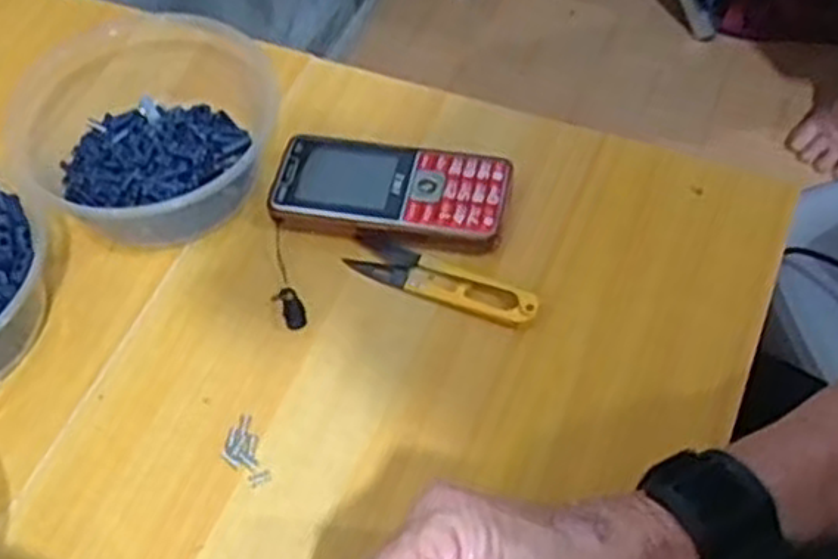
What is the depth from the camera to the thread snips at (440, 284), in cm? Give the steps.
Edges: (345, 256), (530, 324)
True size across the line of sight ≈ 10.3 cm
Apparent size = √((530 − 345)² + (324 − 256)²) = 197 px
Focal length ≈ 940 px
Distance from the camera = focal length × true size / apparent size = 940 × 10.3 / 197 = 49.1 cm
